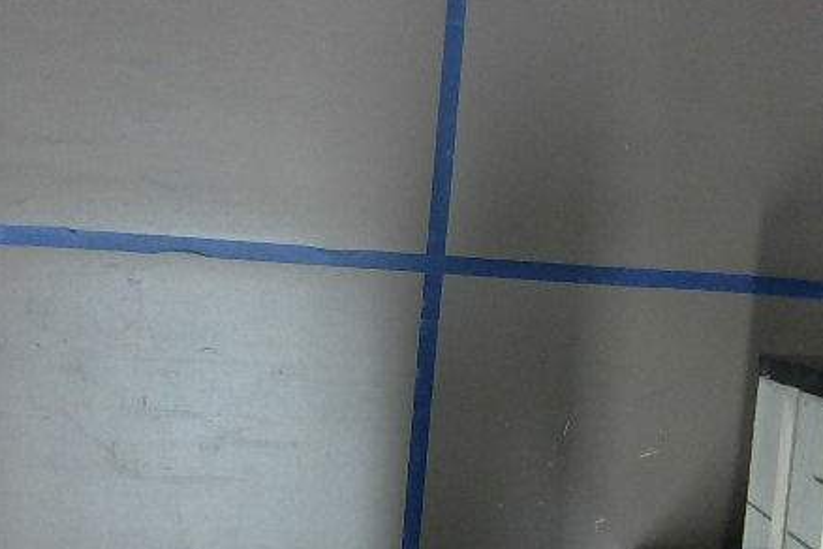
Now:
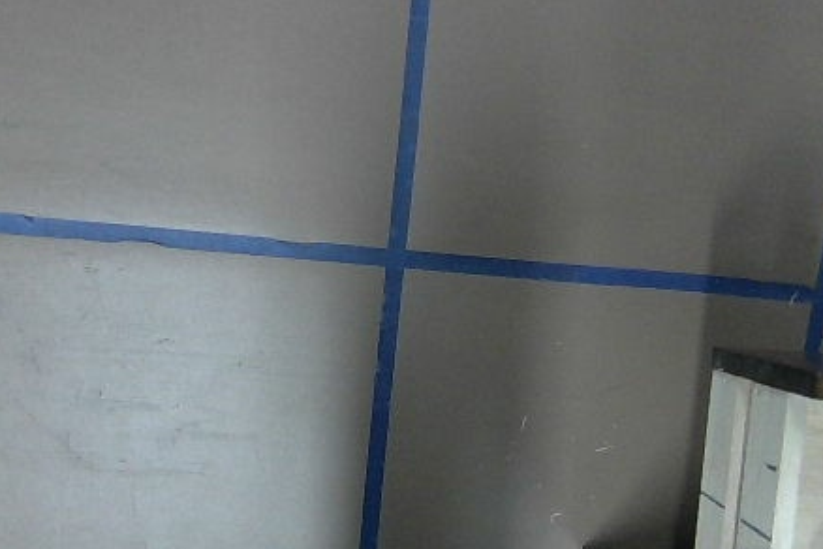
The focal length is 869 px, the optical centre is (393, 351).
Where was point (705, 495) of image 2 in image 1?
[752, 505]
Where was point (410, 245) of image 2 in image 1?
[449, 250]
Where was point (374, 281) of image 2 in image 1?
[414, 287]
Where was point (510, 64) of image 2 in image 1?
[548, 66]
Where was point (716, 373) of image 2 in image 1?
[763, 380]
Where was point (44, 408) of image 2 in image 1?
[90, 417]
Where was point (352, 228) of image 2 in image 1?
[391, 235]
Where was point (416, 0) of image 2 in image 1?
[452, 4]
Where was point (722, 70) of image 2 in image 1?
[769, 65]
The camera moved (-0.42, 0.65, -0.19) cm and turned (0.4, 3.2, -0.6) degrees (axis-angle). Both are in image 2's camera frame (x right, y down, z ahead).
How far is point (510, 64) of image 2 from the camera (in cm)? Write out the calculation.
In image 1: (548, 66)
Lens distortion: small
Without the rotation = (548, 66) rotated by (-0.4, -3.2, 0.6) degrees = (501, 76)
Parallax in y = 76 − 64 = 12 px
Pixels from centre = 76 − 351 = -275 px
Depth = (focal length × move down − pixels from centre × move ahead) ÷ parallax = (869 × 0.65 − (-275) × (-0.19)) ÷ 12 = (564.85 − 52.25) ÷ 12 = 512.6 ÷ 12 = 42.7 cm
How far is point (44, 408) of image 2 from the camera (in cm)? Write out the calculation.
In image 1: (90, 417)
Lens distortion: small
Without the rotation = (90, 417) rotated by (-0.4, -3.2, 0.6) degrees = (34, 421)
Parallax in y = 421 − 408 = 13 px
Pixels from centre = 421 − 351 = 70 px
Depth = (focal length × move down − pixels from centre × move ahead) ÷ parallax = (869 × 0.65 − 70 × (-0.19)) ÷ 13 = (564.85 − (-13.3)) ÷ 13 = 578.15 ÷ 13 = 44.5 cm
